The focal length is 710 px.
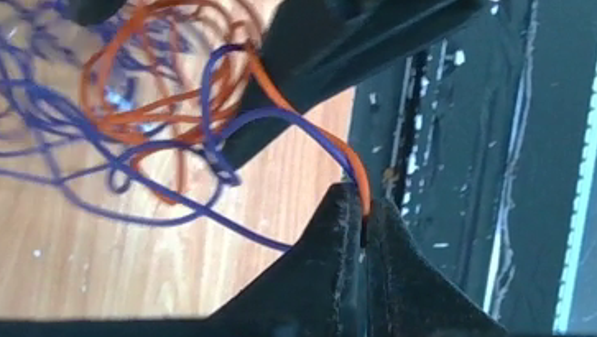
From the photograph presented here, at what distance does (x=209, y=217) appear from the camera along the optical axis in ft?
1.14

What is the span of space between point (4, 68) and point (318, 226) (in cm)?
23.0

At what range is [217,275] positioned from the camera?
1.167ft

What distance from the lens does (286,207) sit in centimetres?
36.2

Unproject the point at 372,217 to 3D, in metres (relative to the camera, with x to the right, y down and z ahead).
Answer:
(0.013, 0.009, 0.126)

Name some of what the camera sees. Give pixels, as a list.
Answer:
- cables (134, 89)

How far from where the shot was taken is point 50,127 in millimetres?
318

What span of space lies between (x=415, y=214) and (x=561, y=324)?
0.13 metres

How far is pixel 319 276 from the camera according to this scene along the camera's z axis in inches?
3.84

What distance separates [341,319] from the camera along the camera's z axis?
0.275 ft

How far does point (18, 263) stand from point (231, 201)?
3.78 inches

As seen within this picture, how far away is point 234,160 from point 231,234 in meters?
0.17

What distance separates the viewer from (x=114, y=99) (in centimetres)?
32.1

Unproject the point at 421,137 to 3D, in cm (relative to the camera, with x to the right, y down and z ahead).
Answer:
(6.8, -1.7, 38.4)

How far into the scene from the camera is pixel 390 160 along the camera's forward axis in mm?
385
